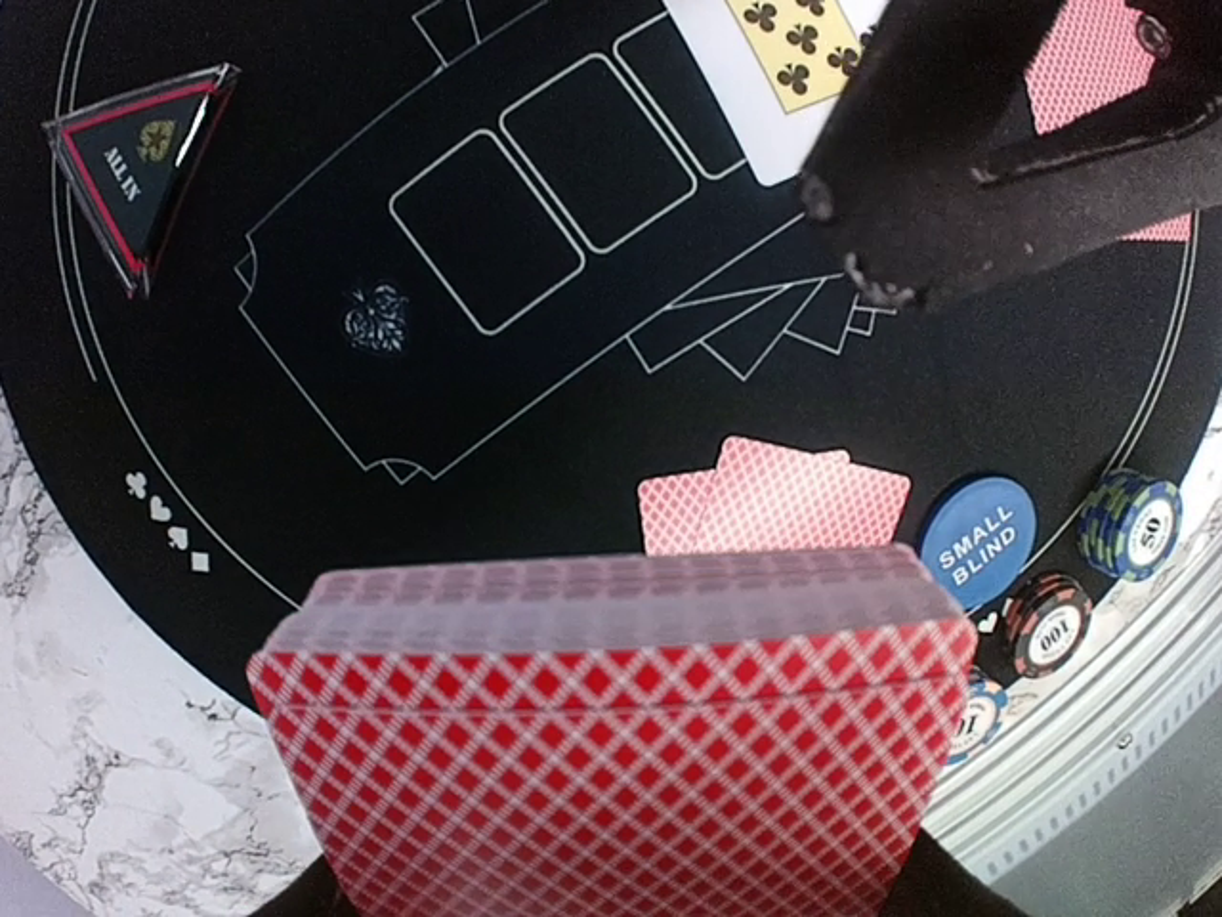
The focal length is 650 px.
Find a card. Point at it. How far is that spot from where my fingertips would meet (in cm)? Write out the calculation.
Where the fingertips would meet: pixel (629, 807), depth ≈ 9.3 cm
Card: pixel (673, 501), depth ≈ 18.1 cm
Forward = object depth - fingertip depth = 18.1 - 9.3 = 8.8 cm
Right of the fingertips ≈ 1.3 cm
Down from the fingertips ≈ -4.5 cm
Straight-line distance = √(forward² + right² + down²) = √(8.8² + 1.3² + (-4.5)²) = 10.0 cm
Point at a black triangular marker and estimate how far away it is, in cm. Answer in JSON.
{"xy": [128, 151], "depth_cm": 12.9}
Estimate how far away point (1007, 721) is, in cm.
22.8
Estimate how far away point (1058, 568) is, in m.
0.204
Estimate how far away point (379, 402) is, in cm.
16.5
